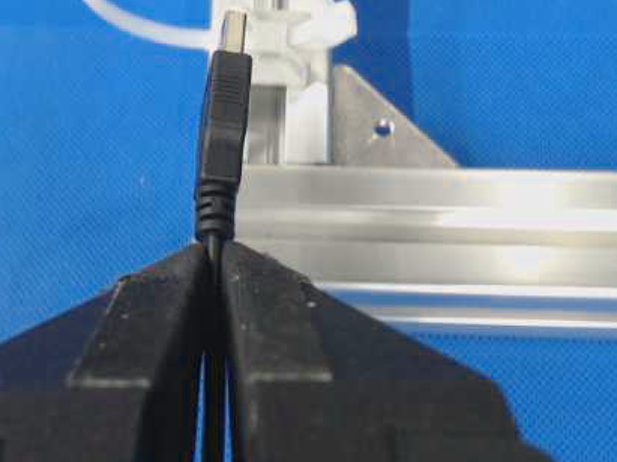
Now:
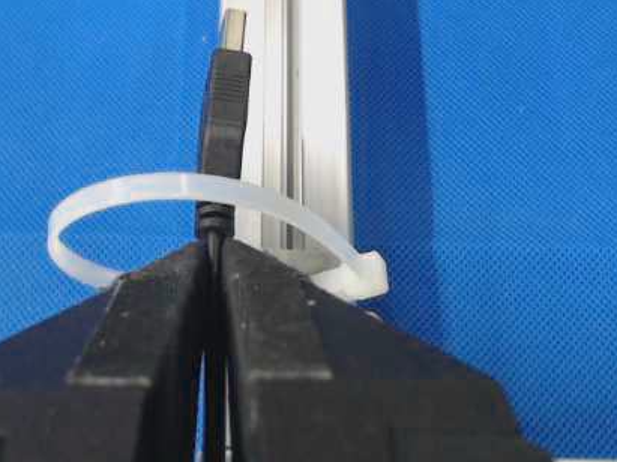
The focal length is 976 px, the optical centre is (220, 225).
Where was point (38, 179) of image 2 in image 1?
out of view
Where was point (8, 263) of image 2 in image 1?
[35, 49]
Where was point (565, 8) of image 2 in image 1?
out of view
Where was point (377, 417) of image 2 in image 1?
on the gripper
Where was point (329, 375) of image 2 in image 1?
on the gripper
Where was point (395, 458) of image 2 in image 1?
on the gripper
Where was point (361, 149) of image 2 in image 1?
out of view
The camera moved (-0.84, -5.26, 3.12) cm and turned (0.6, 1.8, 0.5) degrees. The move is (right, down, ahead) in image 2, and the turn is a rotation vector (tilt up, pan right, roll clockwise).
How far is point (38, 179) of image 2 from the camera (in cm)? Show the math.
In image 1: out of view, so can't triangulate
Depth ≈ 23.8 cm
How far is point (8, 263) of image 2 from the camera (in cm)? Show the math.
In image 1: (35, 49)
Lens distortion: small
Corrected for the turn = (35, 49) rotated by (-0.6, -1.8, -0.5) degrees = (2, 60)
Parallax in y = 60 − 263 = -203 px
Pixels from centre = 60 − 225 = -165 px
Depth = (focal length × move down − pixels from centre × move ahead) ÷ parallax = (976 × (-5.26) − (-165) × 3.12) ÷ (-203) = (-5133.76 − (-514.8)) ÷ (-203) = -4618.96 ÷ (-203) = 22.8 cm
